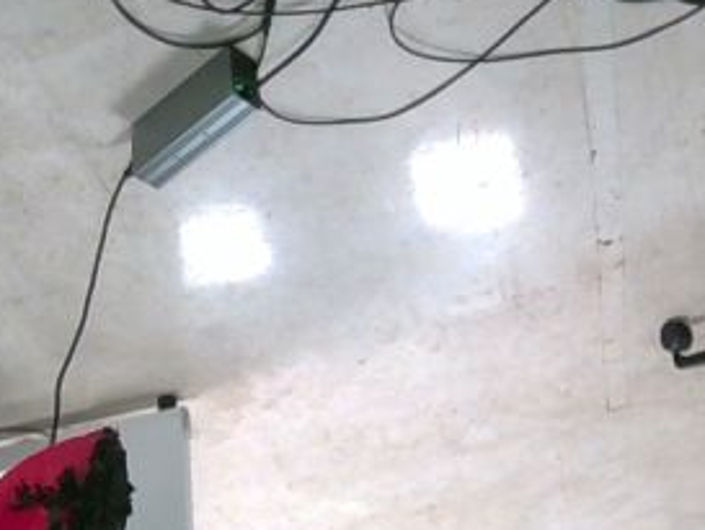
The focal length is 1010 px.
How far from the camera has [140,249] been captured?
168.9 centimetres

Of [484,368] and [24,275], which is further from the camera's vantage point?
[484,368]

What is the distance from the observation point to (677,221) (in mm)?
1811

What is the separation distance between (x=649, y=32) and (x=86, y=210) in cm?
89.9

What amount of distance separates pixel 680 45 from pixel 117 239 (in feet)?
3.07

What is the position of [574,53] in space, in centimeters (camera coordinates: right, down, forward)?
(32.6, -31.0, 144.9)

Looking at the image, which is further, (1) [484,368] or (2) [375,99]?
(1) [484,368]

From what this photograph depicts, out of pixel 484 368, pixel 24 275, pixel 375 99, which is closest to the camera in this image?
pixel 375 99

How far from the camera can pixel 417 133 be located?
5.066 ft

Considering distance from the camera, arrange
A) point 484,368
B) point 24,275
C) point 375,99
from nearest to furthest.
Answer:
1. point 375,99
2. point 24,275
3. point 484,368

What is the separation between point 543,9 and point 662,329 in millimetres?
957

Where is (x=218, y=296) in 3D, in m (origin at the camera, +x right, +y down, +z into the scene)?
(-0.238, 0.055, 1.820)

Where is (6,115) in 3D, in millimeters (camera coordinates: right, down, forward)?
(-480, -209, 1421)

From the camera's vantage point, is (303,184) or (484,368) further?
(484,368)

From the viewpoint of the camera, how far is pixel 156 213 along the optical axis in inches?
63.84

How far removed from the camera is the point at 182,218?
5.382 feet

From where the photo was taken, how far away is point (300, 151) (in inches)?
60.92

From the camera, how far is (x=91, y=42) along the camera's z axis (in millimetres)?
1336

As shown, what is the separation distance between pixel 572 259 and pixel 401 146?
0.48m

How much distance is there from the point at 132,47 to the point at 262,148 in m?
0.26

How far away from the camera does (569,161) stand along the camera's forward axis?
1638 millimetres

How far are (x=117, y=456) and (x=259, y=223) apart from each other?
157.9 centimetres

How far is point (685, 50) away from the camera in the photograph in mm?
1470
